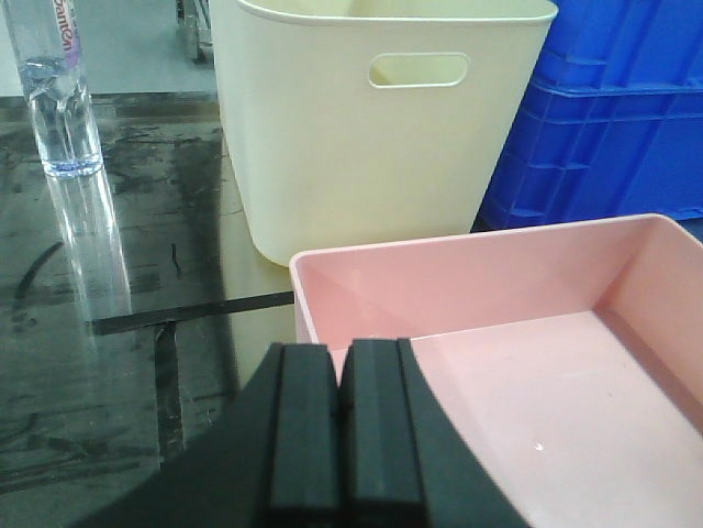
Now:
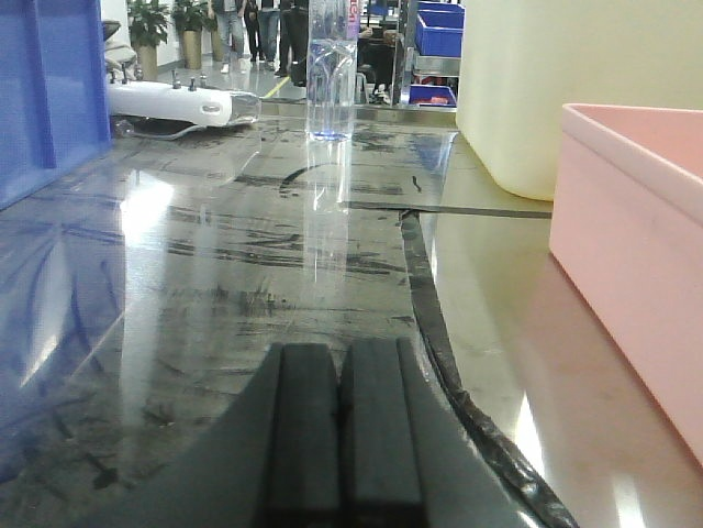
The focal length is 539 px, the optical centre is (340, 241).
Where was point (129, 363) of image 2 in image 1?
out of view
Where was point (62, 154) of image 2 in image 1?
out of view
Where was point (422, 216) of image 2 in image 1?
[179, 331]
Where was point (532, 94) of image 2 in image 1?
[273, 189]
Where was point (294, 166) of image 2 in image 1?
[31, 252]
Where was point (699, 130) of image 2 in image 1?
[413, 259]
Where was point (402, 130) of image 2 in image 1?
[163, 135]
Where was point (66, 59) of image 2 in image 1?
out of view
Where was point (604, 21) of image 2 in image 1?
[330, 130]
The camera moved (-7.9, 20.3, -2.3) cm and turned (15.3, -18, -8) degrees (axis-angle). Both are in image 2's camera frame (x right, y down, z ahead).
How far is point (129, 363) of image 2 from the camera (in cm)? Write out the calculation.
Same point in image 1: out of view, so can't triangulate
Depth by eye ≈ 25.3 cm
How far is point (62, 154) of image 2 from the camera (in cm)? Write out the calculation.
Same point in image 1: out of view, so can't triangulate
Depth by eye ≈ 47.8 cm
